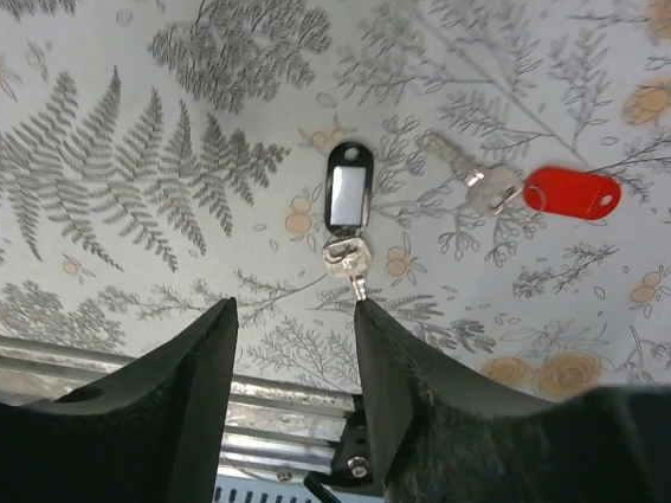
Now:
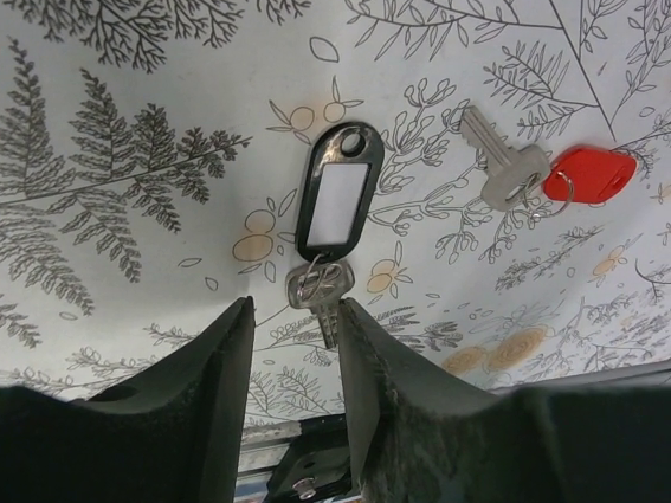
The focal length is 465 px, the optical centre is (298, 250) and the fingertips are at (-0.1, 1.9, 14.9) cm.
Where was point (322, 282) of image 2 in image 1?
[348, 257]
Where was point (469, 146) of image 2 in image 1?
[443, 162]
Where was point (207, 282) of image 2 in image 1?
[271, 244]
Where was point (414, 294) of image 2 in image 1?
[431, 284]
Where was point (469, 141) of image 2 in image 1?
[442, 158]
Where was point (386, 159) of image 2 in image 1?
[378, 167]
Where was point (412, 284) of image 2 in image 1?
[426, 274]
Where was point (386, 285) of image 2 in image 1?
[403, 271]
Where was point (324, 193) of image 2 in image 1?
[336, 187]
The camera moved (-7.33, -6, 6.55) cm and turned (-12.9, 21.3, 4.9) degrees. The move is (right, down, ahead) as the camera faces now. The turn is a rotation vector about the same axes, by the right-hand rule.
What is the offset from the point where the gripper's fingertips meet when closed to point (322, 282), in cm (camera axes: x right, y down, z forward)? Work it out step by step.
In image 1: (348, 257)
Lens distortion: small
Without the rotation = (348, 257) rotated by (12.9, -21.3, -4.9) degrees = (166, 151)
Shift in x = 166 − 322 = -156 px
Pixels from centre = 166 − 298 = -132 px
Depth = (focal length × move right − pixels from centre × move ahead) / shift = (465 × (-7.33) − (-132) × 6.55) / (-156) = (-3408.45 − (-864.6)) / (-156) = -2543.85 / (-156) = 16.3 cm
Right of the camera = (x − centre x) × depth / focal length = (322 − 298) × 16.3 / 465 = 0.8 cm
Down from the camera = (y − centre y) × depth / focal length = (282 − 250) × 16.3 / 465 = 1.1 cm
Offset = (right, down, depth) − fingertips = (0.8, 1.1, 16.3) − (-0.1, 1.9, 14.9) = (0.9, -0.8, 1.4) cm
Is that point where the fingertips would close? maybe
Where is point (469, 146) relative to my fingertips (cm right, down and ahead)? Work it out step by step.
In image 1: (443, 162)
Lens distortion: small
Without the rotation = (443, 162) rotated by (12.9, -21.3, -4.9) degrees = (256, 47)
Shift in x = 256 − 469 = -213 px
Pixels from centre = 256 − 298 = -42 px
Depth = (focal length × move right − pixels from centre × move ahead) / shift = (465 × (-7.33) − (-42) × 6.55) / (-213) = (-3408.45 − (-275.1)) / (-213) = -3133.35 / (-213) = 14.7 cm
Right of the camera = (x − centre x) × depth / focal length = (469 − 298) × 14.7 / 465 = 5.4 cm
Down from the camera = (y − centre y) × depth / focal length = (146 − 250) × 14.7 / 465 = -3.3 cm
Offset = (right, down, depth) − fingertips = (5.4, -3.3, 14.7) − (-0.1, 1.9, 14.9) = (5.5, -5.2, -0.2) cm
Is that point where the fingertips would close? no
